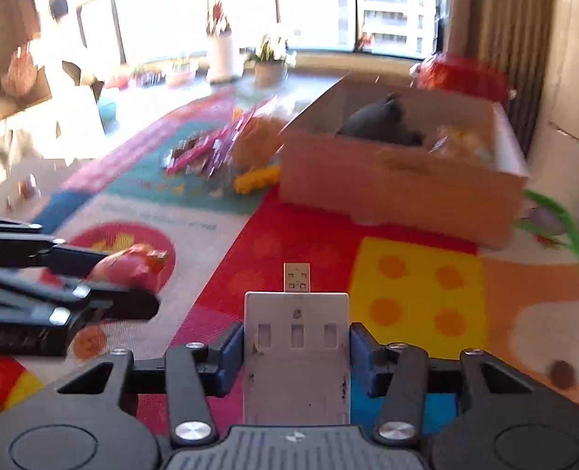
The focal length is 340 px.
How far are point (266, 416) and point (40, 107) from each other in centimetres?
174.4

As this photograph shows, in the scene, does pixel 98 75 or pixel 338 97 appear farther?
pixel 98 75

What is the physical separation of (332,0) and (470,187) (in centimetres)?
288.9

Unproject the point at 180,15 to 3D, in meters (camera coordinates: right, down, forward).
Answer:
(-1.078, -2.174, 2.790)

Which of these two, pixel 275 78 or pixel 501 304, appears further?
pixel 275 78

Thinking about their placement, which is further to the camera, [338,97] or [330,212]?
[338,97]

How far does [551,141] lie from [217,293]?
93.8cm

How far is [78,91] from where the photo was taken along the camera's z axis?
1380 mm

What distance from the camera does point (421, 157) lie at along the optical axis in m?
0.232

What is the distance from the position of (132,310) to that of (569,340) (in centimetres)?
26.2

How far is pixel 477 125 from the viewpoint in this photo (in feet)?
1.144

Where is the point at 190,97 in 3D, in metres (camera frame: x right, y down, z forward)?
(-0.779, -1.084, 2.478)

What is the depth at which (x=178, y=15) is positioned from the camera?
279.4 cm

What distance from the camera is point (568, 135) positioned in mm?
643

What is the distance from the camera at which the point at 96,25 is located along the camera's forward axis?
3060 mm

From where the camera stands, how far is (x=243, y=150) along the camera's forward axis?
33.3 centimetres

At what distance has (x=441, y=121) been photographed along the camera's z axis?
369 mm

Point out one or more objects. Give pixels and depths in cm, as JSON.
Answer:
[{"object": "pig", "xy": [128, 266], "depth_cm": 15.7}]
